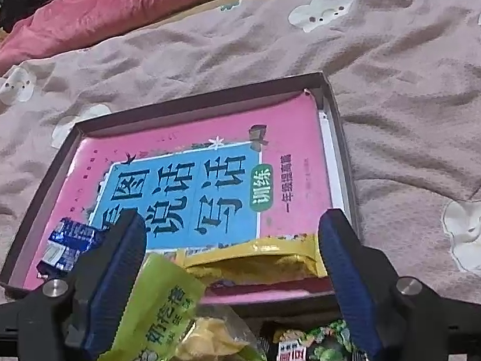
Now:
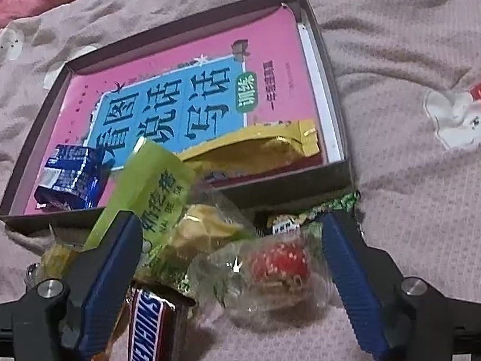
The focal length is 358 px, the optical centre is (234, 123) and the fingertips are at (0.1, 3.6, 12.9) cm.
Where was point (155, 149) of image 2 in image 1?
[166, 266]
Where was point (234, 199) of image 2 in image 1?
[243, 313]
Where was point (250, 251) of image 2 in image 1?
out of view
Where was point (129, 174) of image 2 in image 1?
[139, 290]
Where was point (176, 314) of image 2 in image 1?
out of view
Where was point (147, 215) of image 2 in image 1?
[155, 327]
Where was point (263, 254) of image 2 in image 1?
out of view
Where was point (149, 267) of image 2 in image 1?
out of view
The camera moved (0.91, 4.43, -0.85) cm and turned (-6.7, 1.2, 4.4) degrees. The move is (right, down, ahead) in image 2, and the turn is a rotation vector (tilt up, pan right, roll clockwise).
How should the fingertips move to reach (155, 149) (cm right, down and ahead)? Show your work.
In image 1: (166, 266)
Lens distortion: too large to triangulate
Depth ≈ 20.1 cm
Right of the camera = (x − centre x) × depth ÷ focal length = (155 − 234) × 20.1 ÷ 358 = -4.4 cm
Down from the camera = (y − centre y) × depth ÷ focal length = (149 − 123) × 20.1 ÷ 358 = 1.5 cm
From the fingertips = (right, down, depth) − fingertips = (-4.4, 1.5, 20.1) − (0.1, 3.6, 12.9) = (-4.5, -2.1, 7.2) cm
Would closing now pinch that exact spot? no
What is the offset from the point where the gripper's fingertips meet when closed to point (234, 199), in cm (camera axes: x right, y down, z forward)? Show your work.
In image 1: (243, 313)
Lens distortion: too large to triangulate
Depth ≈ 22.1 cm
Right of the camera = (x − centre x) × depth ÷ focal length = (234 − 234) × 22.1 ÷ 358 = 0.0 cm
Down from the camera = (y − centre y) × depth ÷ focal length = (199 − 123) × 22.1 ÷ 358 = 4.7 cm
From the fingertips = (right, down, depth) − fingertips = (0.0, 4.7, 22.1) − (0.1, 3.6, 12.9) = (-0.1, 1.1, 9.2) cm
Would closing now pinch that exact spot? no
